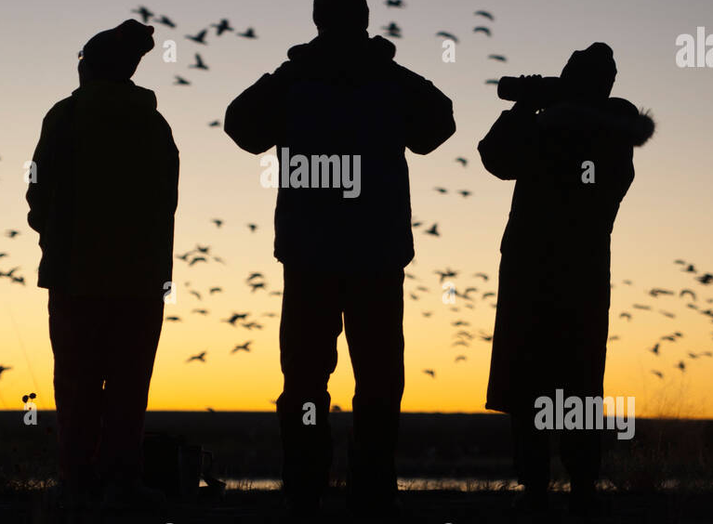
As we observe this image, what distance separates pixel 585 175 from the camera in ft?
23.4

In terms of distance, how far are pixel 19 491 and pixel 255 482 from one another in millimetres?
8144

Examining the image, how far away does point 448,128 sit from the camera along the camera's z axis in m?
6.48

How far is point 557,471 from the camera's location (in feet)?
54.3

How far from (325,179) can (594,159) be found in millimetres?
1585

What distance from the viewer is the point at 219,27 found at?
19.1 meters

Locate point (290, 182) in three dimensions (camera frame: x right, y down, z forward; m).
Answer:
(-0.30, -0.36, 6.39)

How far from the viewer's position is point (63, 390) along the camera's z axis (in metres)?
6.91

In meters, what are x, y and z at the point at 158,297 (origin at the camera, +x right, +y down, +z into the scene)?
(-1.00, 0.18, 7.07)

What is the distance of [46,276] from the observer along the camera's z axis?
6.95 metres

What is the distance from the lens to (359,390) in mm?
6487

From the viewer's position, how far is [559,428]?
6.94m

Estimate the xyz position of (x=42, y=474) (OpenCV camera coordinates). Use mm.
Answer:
(-2434, 1645, 10867)

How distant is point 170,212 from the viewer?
7.19m

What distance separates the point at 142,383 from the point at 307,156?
1516 mm

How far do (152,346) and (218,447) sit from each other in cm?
3502
